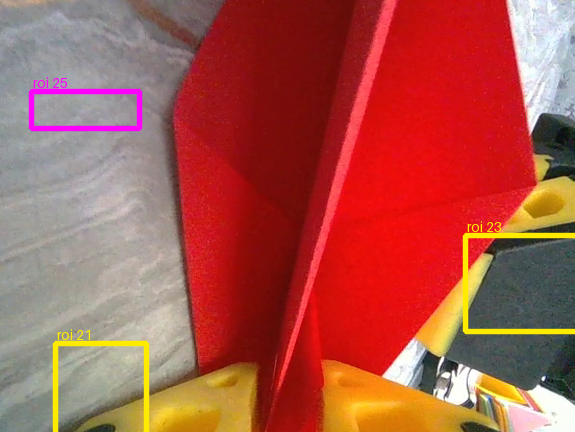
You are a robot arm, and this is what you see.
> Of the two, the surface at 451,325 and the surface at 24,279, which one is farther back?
The surface at 451,325
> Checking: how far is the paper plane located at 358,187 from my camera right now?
80 millimetres
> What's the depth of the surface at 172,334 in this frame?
81 millimetres
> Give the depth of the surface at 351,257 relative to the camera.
84 millimetres
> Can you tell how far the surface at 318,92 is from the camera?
72 millimetres
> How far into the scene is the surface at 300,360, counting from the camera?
82 millimetres
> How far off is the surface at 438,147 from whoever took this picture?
77 millimetres
